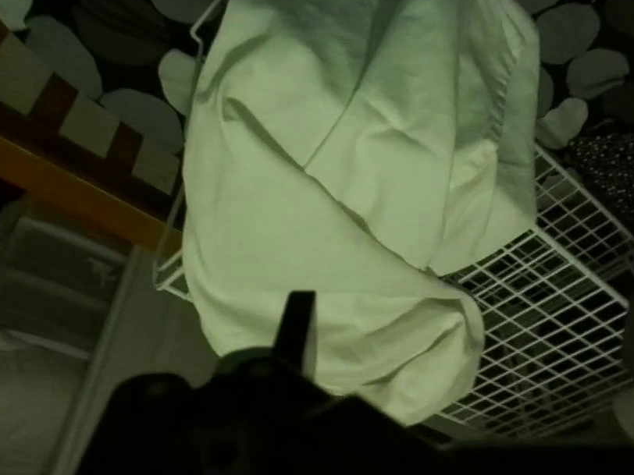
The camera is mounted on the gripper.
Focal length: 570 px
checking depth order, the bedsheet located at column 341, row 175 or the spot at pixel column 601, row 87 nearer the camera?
The bedsheet located at column 341, row 175.
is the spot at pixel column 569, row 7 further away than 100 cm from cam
No.
